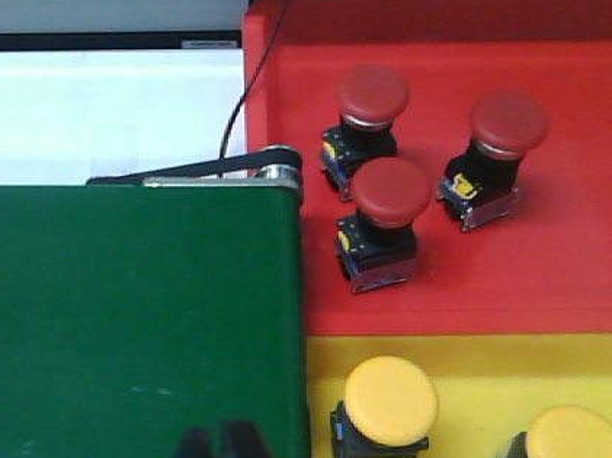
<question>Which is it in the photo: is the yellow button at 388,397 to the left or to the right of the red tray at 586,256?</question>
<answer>Left</answer>
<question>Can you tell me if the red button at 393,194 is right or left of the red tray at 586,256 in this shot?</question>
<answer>Left</answer>
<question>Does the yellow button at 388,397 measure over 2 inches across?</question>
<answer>No</answer>
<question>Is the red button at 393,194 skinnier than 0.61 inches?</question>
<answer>No</answer>
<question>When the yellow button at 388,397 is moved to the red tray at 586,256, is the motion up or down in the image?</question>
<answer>Up</answer>
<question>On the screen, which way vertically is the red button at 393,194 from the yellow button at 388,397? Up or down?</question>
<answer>Up</answer>
